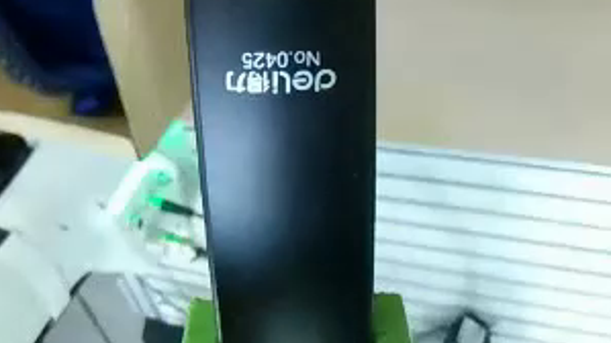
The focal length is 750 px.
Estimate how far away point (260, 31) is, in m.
0.11
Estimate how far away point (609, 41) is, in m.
0.32
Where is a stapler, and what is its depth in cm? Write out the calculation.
Pixel: (280, 172)
Edge pixels: (205, 207), (374, 207)
Span in pixels = 374 - 205 = 169 px
Physical span ≈ 2.7 cm
Depth = focal length × physical span / span in pixels = 750 × 2.7 / 169 = 12.0 cm
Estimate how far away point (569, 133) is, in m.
0.36
